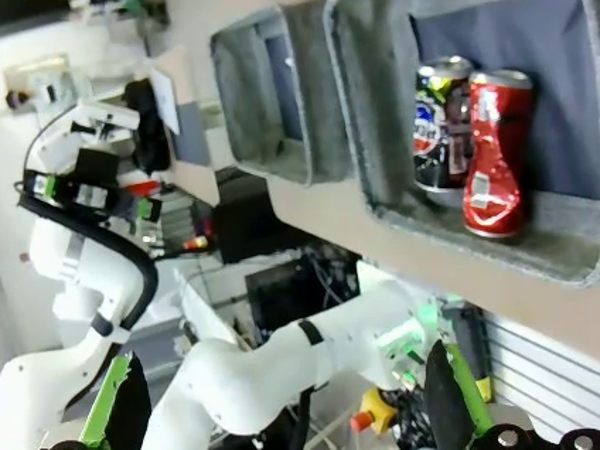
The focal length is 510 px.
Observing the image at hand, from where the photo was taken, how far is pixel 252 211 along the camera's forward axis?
1886 millimetres

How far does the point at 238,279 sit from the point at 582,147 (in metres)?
2.91

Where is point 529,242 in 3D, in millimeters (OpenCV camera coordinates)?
(186, 14, 392)

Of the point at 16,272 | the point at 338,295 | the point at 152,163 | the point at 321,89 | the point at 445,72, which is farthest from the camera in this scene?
the point at 16,272

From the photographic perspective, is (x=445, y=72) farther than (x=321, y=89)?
No

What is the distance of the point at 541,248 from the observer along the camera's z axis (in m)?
0.38

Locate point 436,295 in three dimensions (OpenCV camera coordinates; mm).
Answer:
(221, 112, 816)

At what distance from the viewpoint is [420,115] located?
44.4cm

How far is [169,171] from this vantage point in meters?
2.42

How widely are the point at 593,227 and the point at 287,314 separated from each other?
280.6cm

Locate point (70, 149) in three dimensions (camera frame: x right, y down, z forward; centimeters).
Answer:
(-28.0, -9.4, 58.8)

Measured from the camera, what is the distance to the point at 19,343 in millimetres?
5331

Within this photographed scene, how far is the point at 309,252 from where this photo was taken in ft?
9.89

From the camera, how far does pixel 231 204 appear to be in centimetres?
184.1

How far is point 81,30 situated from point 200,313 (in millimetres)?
4510

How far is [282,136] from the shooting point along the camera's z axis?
2.722ft

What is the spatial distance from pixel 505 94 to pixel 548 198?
0.10m

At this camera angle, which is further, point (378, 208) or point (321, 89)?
point (321, 89)

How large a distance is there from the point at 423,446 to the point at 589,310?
2.143ft

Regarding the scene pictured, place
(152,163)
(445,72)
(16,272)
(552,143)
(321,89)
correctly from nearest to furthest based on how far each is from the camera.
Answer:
(552,143), (445,72), (321,89), (152,163), (16,272)

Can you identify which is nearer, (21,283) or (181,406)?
(181,406)

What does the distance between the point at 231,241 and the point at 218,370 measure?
1136mm

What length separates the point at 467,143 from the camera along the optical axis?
0.43 metres
